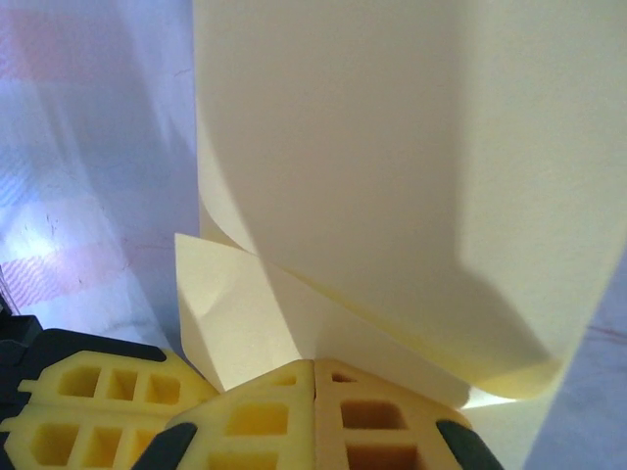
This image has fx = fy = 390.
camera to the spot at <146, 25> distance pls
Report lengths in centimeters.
From the viewpoint of this photo, the spot at <146, 25> is 11.6 centimeters away.
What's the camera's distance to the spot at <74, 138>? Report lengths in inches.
From the lens, the spot at <74, 138> is about 7.3 inches away.
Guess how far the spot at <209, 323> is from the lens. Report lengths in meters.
Seen from the camera, the spot at <209, 323> lies at a depth of 0.120 meters.
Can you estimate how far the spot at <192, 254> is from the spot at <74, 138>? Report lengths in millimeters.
The segment joining the spot at <74, 138> and the spot at <192, 254> has a length of 117 millimeters.
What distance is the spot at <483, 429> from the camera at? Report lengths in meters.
The depth of the spot at <483, 429> is 0.068 meters.
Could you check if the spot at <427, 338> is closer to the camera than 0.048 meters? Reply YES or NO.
NO
